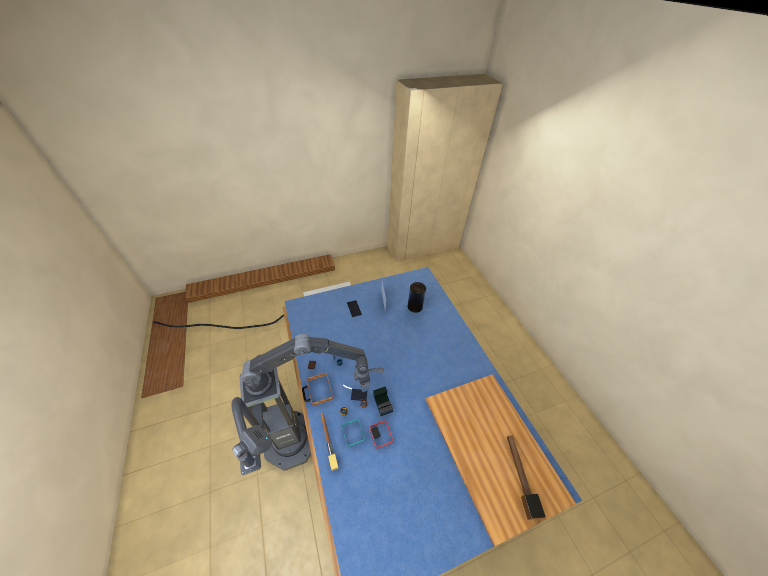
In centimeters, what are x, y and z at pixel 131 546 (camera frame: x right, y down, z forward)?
(-151.1, 154.7, 189.2)

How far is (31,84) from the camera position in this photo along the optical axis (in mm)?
1887

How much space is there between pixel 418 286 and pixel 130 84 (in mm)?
2280

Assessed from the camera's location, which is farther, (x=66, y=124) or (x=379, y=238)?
(x=379, y=238)

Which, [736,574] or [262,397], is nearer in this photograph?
[262,397]

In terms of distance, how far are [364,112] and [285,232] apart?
1360 millimetres

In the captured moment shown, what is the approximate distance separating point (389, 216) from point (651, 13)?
7.823 feet

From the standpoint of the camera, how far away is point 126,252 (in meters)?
2.797

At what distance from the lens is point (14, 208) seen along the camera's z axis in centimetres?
179.9

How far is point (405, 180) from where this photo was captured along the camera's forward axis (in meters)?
2.925

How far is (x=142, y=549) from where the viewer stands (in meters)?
1.884

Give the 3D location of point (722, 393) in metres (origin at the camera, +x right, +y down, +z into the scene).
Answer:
(1.807, 0.563, 1.687)

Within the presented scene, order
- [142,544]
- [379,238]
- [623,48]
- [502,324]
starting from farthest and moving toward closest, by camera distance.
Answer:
[379,238]
[502,324]
[142,544]
[623,48]

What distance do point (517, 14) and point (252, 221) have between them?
2718 millimetres

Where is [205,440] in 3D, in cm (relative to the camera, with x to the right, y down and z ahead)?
(-130.0, 111.1, 230.2)

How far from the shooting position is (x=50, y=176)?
2.160m

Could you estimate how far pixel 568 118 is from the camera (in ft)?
7.047

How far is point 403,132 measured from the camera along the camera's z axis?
2.668m

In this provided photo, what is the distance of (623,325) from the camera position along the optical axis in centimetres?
212.4

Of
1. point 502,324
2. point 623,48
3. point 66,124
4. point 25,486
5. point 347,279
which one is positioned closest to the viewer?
point 25,486

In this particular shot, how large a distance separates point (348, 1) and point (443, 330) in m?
2.306

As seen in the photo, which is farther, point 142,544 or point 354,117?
point 354,117

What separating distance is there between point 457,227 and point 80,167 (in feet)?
10.840
